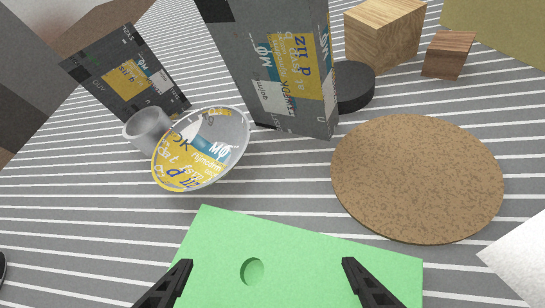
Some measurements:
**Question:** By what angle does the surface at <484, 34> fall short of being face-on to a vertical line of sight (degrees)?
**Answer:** 90

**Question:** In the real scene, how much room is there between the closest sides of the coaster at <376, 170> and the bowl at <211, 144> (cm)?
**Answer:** 6.6

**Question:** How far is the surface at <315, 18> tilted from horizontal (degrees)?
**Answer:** 90

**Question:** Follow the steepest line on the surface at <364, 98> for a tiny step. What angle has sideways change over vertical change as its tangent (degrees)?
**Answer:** 0

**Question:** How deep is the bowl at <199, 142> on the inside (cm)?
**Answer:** 2.3

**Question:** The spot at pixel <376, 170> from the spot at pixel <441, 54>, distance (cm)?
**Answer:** 11.1

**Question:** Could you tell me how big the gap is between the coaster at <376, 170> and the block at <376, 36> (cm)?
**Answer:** 5.4

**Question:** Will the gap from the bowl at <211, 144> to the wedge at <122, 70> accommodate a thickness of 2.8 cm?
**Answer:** yes

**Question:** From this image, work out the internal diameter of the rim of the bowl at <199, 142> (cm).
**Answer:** 8.8

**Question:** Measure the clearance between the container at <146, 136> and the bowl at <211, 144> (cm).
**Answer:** 0.5

